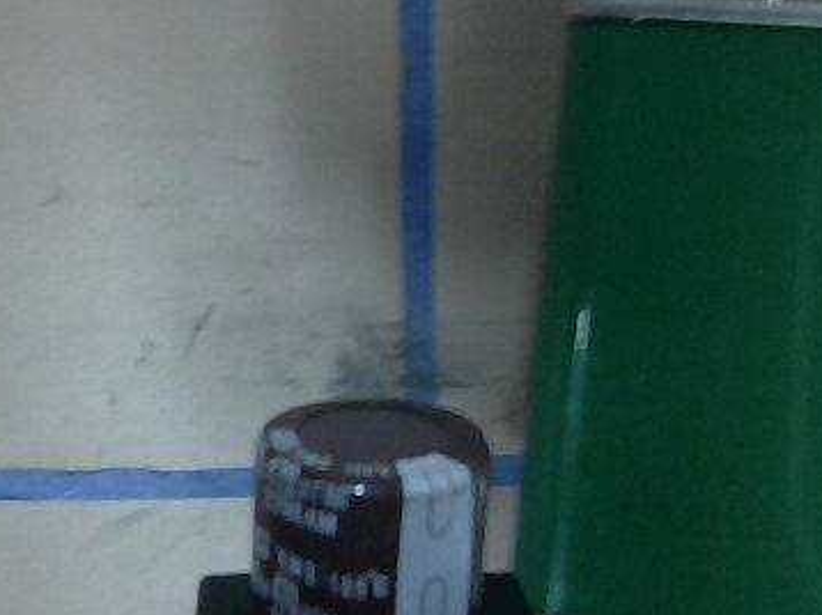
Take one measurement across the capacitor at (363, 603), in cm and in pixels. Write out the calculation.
Physical size ≈ 2.9 cm
Edge pixels: (256, 603), (476, 603)
Apparent size = 476 - 256 = 220 px
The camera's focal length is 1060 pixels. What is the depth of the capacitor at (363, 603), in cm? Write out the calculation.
Distance = focal length * physical size / apparent size = 1060 * 2.9 / 220 = 14.0 cm
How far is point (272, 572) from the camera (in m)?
0.138
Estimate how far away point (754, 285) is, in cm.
25.5
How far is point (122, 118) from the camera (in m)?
0.329
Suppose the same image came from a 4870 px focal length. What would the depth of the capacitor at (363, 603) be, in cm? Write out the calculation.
Distance = focal length * physical size / apparent size = 4870 * 2.9 / 220 = 64.2 cm
